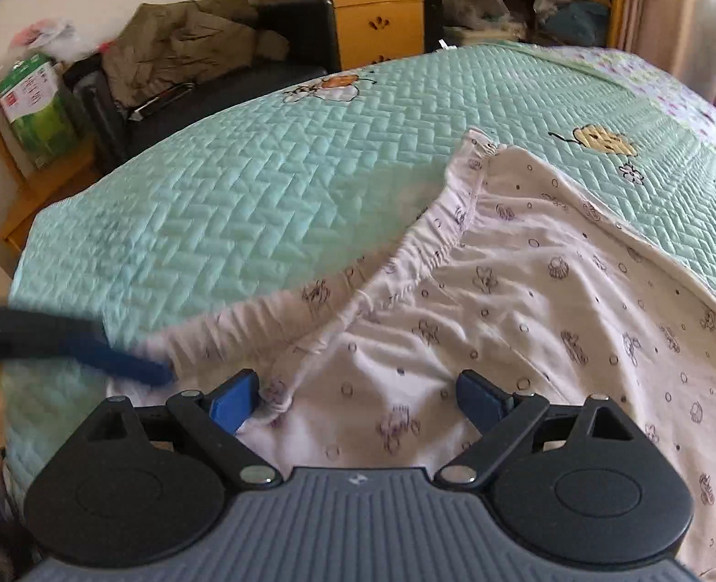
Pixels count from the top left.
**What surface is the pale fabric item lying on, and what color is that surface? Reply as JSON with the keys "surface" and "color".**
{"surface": "quilted bedspread", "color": "mint green"}

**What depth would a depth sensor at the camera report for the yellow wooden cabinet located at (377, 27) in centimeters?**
~92.2 centimetres

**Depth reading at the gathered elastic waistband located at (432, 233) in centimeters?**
~19.6 centimetres

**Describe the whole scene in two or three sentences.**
A pale, printed piece of clothing with a gathered edge lies spread on a mint-green quilted cover, with a black and blue gripper in the foreground. Behind it are a black seat with an olive-brown garment draped on it and some orange-toned wooden furniture. Plastic bags and other clutter sit around the edges of the room.

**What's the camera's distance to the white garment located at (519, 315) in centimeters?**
~16.7 centimetres

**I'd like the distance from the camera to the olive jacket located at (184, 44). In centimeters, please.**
~72.4 centimetres

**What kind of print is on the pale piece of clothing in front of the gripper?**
It has small dark line drawings and little circles scattered over it.

